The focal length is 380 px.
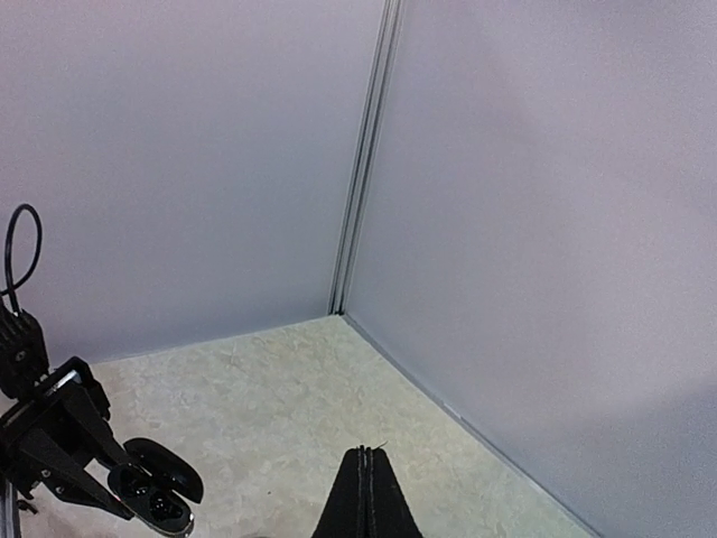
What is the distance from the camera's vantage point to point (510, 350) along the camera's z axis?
56.1cm

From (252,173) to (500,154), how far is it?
0.43m

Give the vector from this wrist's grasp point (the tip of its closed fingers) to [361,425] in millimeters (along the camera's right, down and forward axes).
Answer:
(0, 207, 502)

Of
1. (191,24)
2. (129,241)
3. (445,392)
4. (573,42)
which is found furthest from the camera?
(445,392)

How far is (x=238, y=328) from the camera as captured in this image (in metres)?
0.81

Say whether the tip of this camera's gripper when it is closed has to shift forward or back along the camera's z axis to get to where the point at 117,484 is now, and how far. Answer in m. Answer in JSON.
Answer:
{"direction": "forward", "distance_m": 0.060}

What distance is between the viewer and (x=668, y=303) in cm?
36.0

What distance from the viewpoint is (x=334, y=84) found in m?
0.69

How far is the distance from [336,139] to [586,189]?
0.49m

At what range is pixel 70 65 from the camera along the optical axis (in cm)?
39.9

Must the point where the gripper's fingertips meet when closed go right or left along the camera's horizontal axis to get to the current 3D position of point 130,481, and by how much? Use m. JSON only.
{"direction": "left", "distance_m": 0.124}

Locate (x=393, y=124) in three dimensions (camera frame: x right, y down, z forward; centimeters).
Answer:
(6.6, -28.1, 71.9)

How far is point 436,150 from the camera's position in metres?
0.64

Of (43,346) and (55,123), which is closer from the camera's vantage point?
(43,346)

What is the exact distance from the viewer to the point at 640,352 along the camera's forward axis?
1.285ft

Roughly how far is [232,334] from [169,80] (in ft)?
1.77

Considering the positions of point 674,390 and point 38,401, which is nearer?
point 38,401

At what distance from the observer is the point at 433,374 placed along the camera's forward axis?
2.301 ft

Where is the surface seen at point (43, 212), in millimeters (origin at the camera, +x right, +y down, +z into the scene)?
(-513, -89, 466)

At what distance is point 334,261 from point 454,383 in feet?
1.30

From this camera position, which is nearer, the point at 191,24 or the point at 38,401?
the point at 38,401

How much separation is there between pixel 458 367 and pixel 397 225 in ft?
0.96

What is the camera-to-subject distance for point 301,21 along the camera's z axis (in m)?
0.58

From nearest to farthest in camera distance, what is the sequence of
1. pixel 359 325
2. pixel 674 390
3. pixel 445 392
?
pixel 674 390 < pixel 445 392 < pixel 359 325

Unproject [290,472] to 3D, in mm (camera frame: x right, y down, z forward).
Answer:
(-99, 291, 484)

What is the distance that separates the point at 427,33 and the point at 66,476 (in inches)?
30.74

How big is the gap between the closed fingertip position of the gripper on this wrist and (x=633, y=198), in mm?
469
